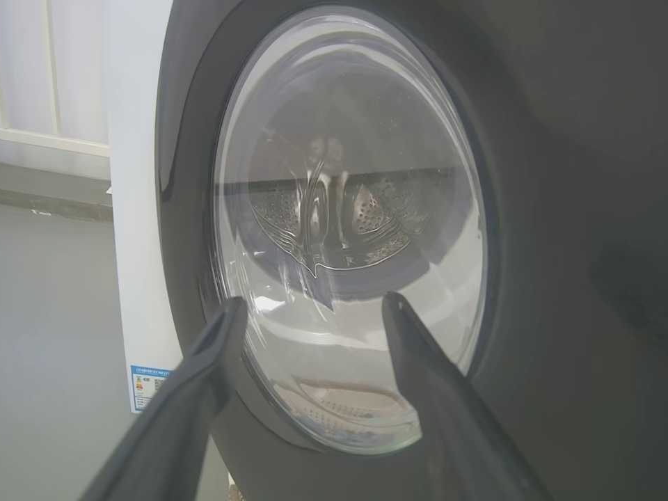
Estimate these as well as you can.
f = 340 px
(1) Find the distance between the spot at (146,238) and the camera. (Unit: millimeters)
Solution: Somewhere near 417 mm.
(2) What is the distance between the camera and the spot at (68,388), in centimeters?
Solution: The camera is 59.2 cm from the spot at (68,388).
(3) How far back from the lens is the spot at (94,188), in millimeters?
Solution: It's 1130 mm away.
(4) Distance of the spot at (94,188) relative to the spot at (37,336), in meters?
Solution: Looks like 0.637 m.
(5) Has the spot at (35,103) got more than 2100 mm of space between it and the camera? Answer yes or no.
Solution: no
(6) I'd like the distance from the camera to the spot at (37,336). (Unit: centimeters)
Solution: Maybe 67.0 cm.
